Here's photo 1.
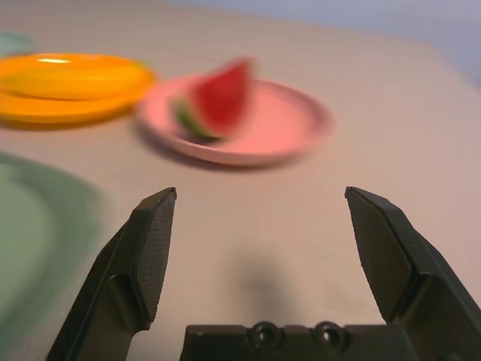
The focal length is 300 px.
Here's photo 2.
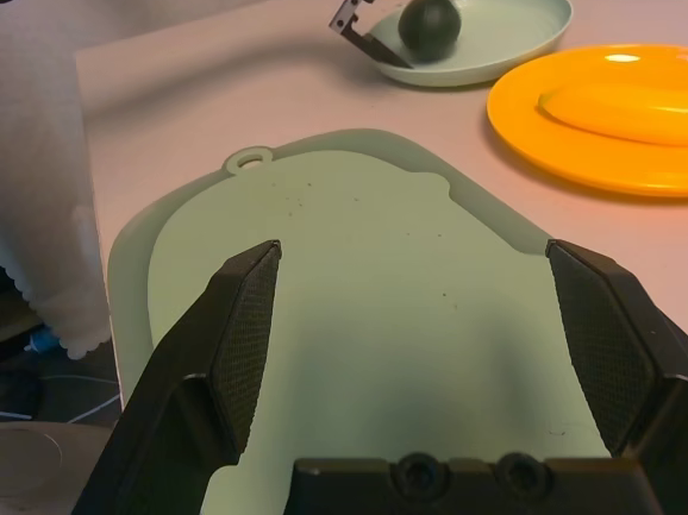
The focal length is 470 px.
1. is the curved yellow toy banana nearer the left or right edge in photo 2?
right
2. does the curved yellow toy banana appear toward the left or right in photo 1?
left
